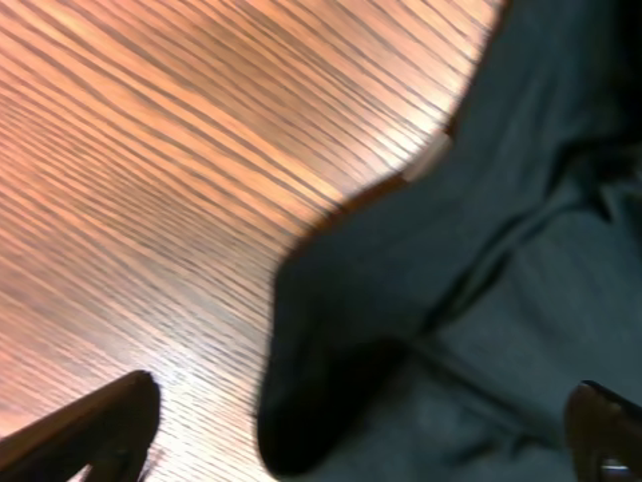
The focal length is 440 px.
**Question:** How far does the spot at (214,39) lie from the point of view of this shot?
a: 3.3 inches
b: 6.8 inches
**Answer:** b

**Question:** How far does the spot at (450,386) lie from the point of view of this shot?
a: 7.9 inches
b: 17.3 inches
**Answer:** a

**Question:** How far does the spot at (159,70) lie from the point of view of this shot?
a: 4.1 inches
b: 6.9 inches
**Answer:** b

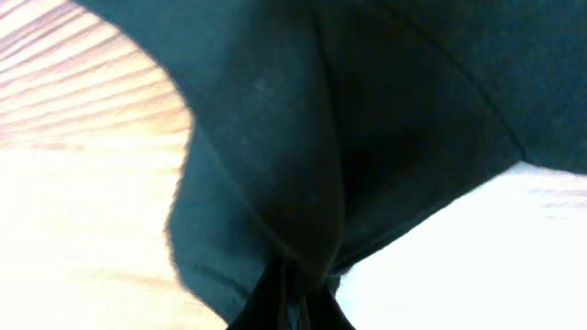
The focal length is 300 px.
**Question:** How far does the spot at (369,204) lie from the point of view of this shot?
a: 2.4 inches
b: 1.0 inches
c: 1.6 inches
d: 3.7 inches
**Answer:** d

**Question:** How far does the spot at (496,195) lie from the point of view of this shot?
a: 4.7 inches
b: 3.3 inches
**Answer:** b

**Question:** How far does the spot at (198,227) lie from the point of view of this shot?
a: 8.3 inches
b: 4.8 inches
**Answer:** b

